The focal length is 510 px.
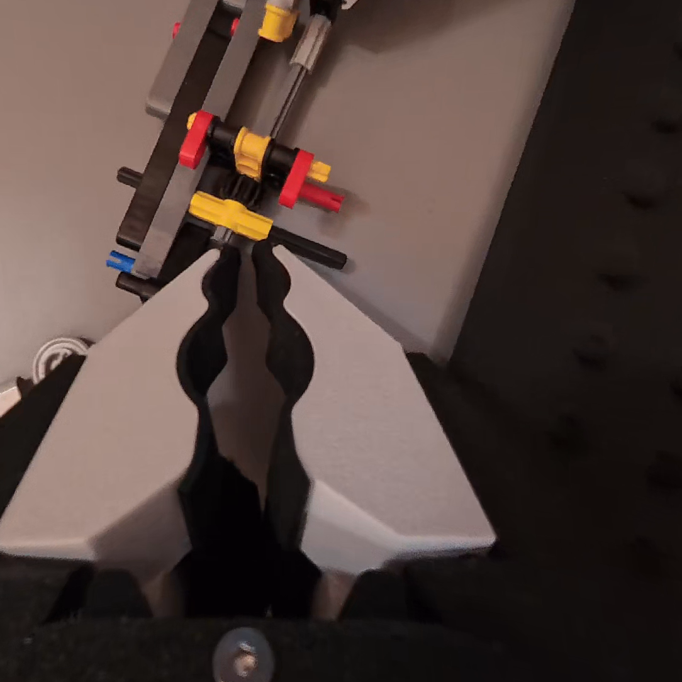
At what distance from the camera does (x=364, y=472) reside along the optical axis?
0.252 ft

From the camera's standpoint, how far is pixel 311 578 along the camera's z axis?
145 millimetres

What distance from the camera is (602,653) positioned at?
0.204 feet

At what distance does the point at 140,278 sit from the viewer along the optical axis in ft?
0.444

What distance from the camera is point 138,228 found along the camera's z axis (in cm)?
13.3

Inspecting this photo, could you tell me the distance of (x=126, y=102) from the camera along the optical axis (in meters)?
0.146

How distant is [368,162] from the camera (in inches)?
6.12

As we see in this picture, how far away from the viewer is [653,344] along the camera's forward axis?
14.2 cm

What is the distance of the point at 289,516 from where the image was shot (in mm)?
78
